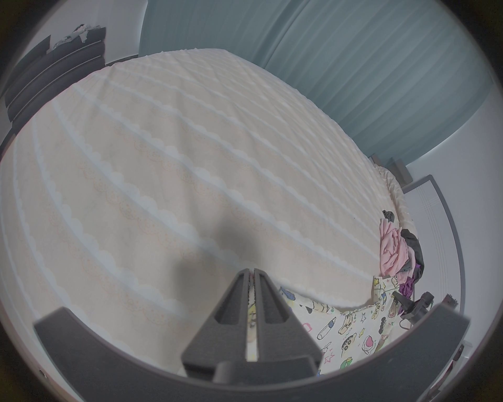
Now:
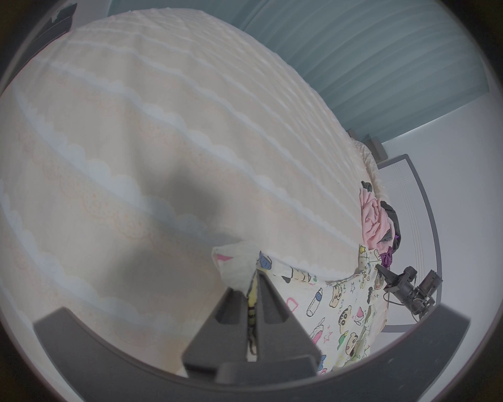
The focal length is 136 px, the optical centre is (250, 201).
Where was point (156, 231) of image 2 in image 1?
[207, 260]
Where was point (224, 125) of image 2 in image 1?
[253, 183]
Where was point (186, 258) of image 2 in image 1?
[225, 278]
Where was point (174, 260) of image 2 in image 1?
[217, 279]
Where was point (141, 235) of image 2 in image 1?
[198, 262]
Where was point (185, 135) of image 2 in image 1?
[226, 194]
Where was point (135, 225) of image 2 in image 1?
[195, 256]
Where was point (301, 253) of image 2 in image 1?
[309, 282]
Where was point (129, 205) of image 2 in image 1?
[191, 243]
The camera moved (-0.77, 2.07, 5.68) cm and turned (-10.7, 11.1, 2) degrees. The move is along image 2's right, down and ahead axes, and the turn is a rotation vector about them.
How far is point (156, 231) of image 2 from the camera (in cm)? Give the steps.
Same point in image 1: (207, 260)
Lens distortion: too large to triangulate
Estimated depth: about 8.1 cm
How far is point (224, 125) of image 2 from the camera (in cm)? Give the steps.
Same point in image 1: (253, 183)
Lens distortion: too large to triangulate
Estimated depth: about 14.4 cm
